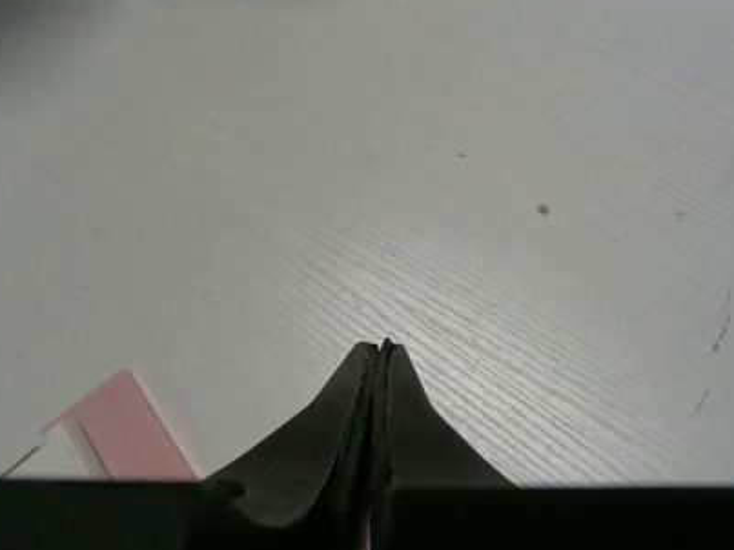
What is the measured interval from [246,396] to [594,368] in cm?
17.9

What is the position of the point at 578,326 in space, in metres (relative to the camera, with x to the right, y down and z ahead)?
(0.109, 0.027, 0.361)

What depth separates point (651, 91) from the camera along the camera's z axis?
0.397 meters

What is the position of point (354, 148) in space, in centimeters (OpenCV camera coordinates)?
(-0.7, -7.2, 41.2)

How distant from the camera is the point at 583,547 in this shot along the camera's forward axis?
0.031m

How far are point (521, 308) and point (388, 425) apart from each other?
28.1 centimetres

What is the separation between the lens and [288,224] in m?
0.402

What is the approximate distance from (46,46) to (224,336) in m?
0.233

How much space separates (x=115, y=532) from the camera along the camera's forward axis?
33 millimetres

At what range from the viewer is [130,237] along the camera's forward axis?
16.25 inches

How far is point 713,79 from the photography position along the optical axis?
394 millimetres

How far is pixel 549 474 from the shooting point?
13.38 inches

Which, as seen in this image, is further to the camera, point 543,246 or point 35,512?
point 543,246

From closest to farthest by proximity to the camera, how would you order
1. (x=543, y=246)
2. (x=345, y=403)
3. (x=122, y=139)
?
1. (x=345, y=403)
2. (x=543, y=246)
3. (x=122, y=139)

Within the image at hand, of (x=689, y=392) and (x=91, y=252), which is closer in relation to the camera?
(x=689, y=392)

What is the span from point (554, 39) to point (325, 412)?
36.9 cm

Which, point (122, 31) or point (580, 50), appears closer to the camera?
point (580, 50)

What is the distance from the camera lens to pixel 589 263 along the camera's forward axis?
37.1 centimetres

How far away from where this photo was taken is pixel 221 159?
1.381ft

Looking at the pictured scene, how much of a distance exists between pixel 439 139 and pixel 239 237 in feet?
0.413

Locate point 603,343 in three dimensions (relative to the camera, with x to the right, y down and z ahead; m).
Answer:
(0.121, 0.035, 0.356)

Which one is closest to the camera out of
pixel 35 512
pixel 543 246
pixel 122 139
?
pixel 35 512

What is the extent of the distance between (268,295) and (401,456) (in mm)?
309
